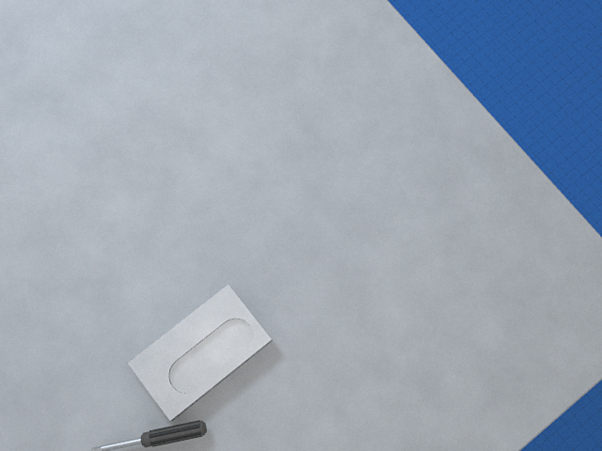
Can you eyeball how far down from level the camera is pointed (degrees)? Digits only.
78
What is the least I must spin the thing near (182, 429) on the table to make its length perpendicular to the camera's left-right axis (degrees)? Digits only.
80
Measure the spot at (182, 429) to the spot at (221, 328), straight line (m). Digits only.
0.114
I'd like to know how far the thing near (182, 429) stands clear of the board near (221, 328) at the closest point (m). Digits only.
0.005
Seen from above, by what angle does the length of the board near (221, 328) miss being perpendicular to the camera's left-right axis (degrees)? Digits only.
53
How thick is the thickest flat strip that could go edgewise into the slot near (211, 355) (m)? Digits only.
0.039
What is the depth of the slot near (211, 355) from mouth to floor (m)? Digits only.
0.005
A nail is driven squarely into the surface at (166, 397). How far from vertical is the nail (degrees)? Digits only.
0
